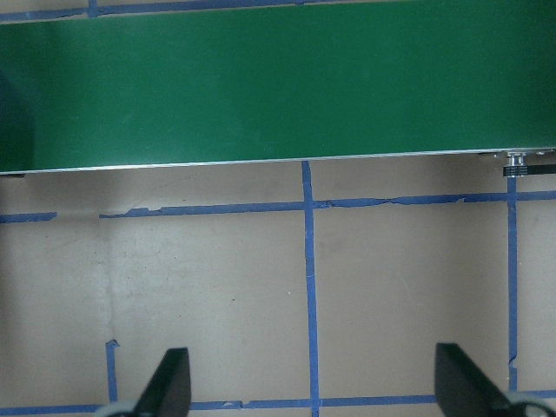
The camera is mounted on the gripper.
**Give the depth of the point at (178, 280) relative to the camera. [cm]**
49 centimeters.

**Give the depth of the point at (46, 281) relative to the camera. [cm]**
49 centimeters.

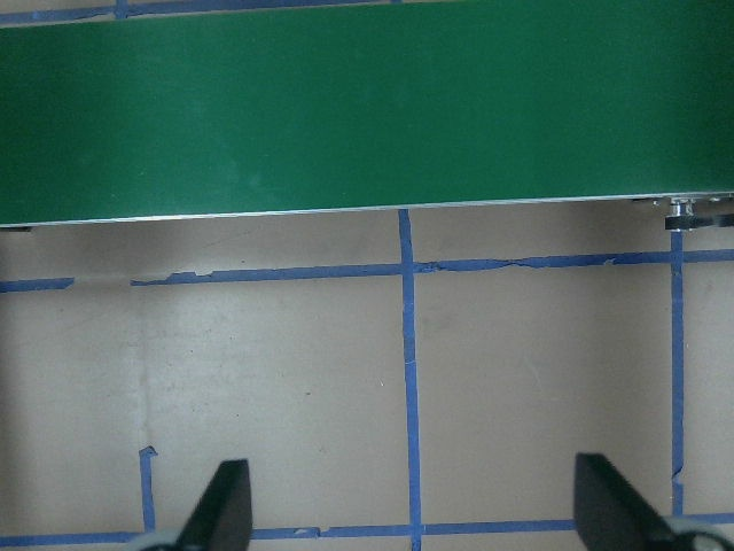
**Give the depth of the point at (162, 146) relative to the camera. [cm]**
40 centimeters.

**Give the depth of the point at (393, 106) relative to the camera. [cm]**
40 centimeters.

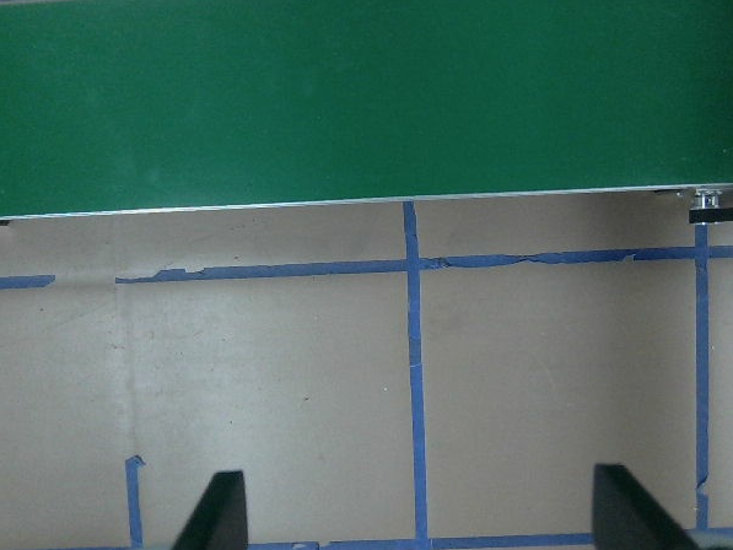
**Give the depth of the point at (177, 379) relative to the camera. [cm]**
49 centimeters.

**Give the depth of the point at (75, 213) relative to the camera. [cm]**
41 centimeters.

